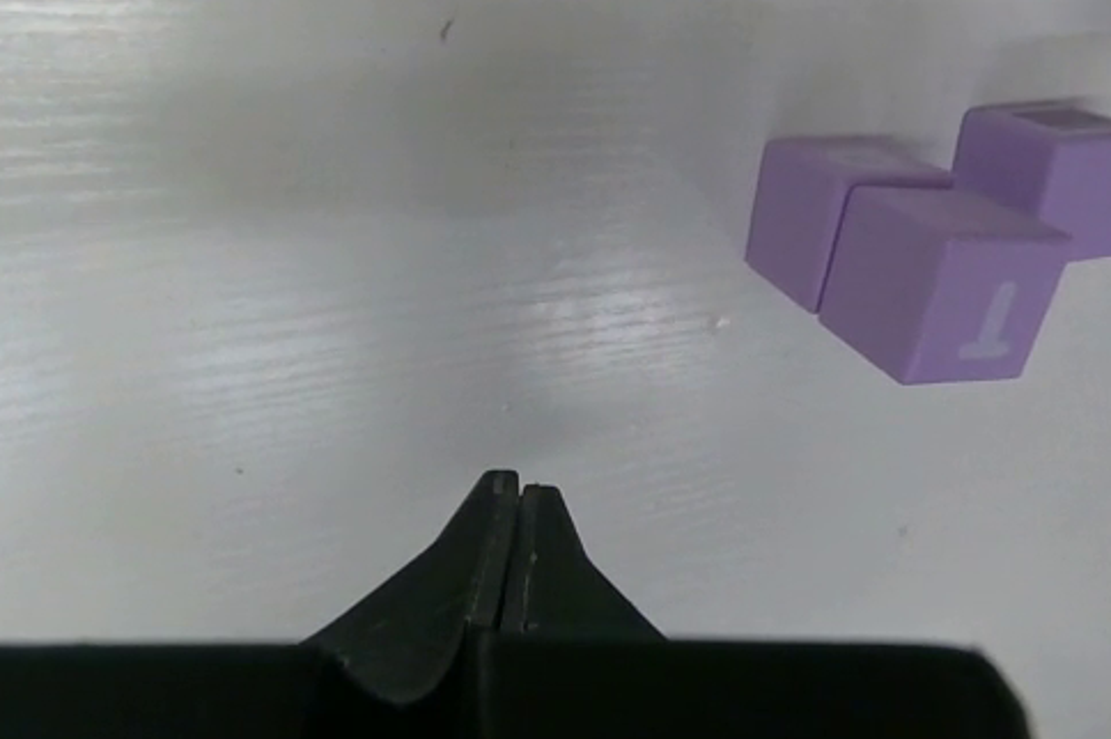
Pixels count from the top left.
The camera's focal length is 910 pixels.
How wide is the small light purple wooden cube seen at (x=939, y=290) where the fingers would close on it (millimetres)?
40 millimetres
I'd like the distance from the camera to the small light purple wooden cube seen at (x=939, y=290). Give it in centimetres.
15.8 centimetres
